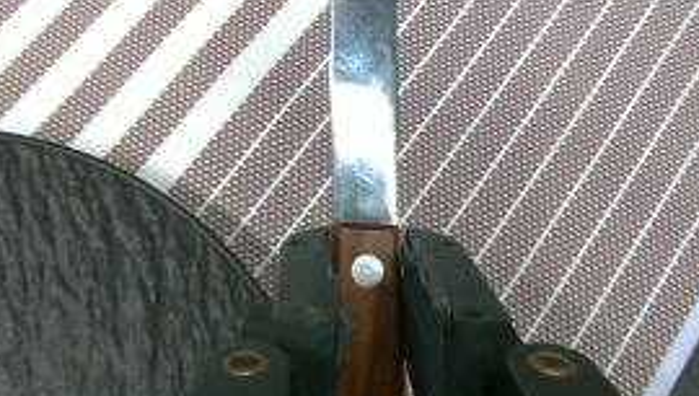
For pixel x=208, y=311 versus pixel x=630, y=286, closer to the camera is pixel x=208, y=311.
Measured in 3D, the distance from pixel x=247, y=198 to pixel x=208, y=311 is 4.2cm.
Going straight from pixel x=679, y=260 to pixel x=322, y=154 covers 11.8cm.
